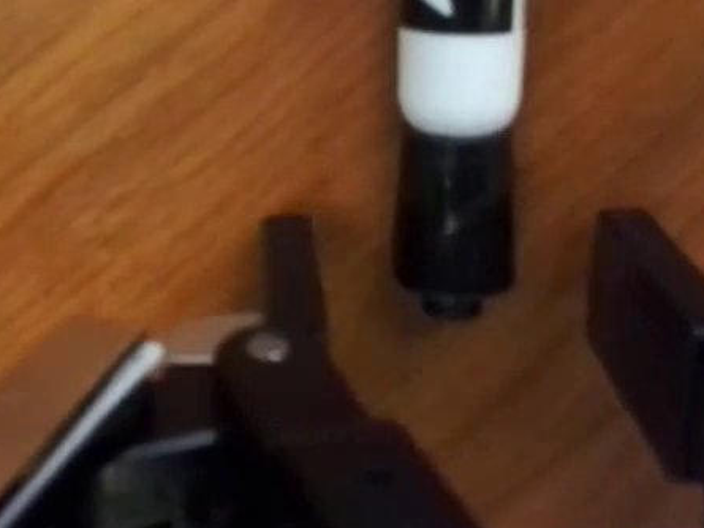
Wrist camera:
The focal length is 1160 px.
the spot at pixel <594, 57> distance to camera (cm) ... 17.3
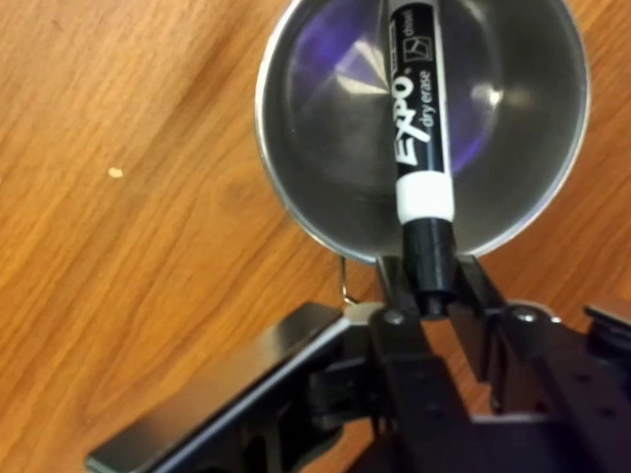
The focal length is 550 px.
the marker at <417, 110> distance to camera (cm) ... 17.3
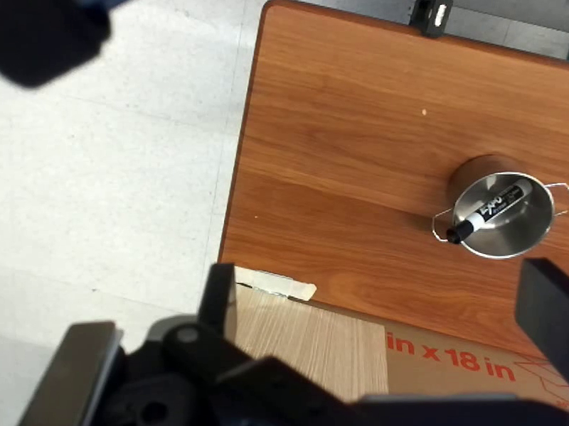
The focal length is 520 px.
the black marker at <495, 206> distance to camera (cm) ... 56.7
